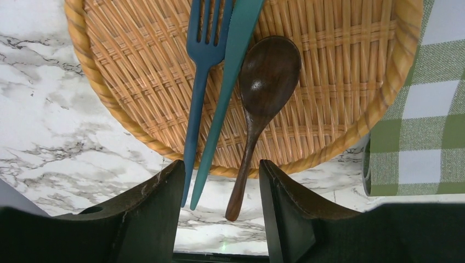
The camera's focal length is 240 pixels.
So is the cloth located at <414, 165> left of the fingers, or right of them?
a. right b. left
a
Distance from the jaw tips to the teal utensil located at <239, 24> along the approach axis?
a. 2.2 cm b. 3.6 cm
b
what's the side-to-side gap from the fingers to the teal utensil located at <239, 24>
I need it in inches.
right by 0.4 in
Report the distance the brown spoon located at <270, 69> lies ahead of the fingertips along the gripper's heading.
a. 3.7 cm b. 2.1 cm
b
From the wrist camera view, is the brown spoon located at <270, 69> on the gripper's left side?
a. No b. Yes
a
